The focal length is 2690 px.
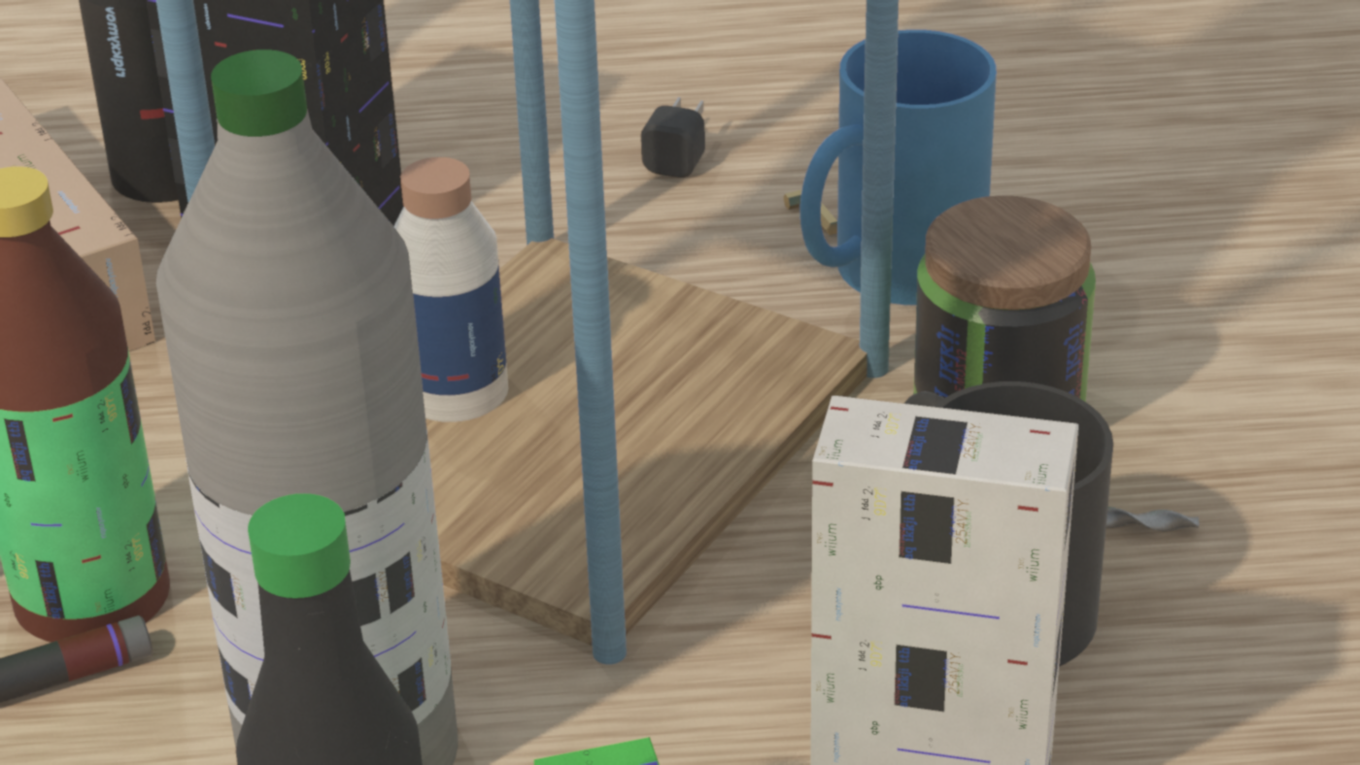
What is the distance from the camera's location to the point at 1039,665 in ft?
3.229

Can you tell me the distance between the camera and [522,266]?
4.351ft

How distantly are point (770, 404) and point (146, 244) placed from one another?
0.355 m

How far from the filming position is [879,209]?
1.212 metres

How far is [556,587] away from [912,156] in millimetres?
284

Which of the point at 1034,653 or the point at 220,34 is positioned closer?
the point at 1034,653

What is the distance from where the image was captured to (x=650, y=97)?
1.481 metres

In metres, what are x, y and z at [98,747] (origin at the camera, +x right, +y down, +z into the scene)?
(-0.234, 0.147, 1.082)

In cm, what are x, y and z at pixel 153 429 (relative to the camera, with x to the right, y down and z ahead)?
(-24.4, 2.2, 125.0)

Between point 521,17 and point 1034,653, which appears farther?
point 521,17

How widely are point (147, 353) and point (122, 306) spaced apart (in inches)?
1.11

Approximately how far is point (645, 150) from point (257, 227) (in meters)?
0.529

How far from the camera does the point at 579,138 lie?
37.87 inches

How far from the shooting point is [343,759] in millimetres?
857

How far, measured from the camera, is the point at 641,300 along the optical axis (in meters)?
1.300

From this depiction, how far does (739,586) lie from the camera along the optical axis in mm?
1151

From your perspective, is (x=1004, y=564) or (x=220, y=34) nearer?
(x=1004, y=564)
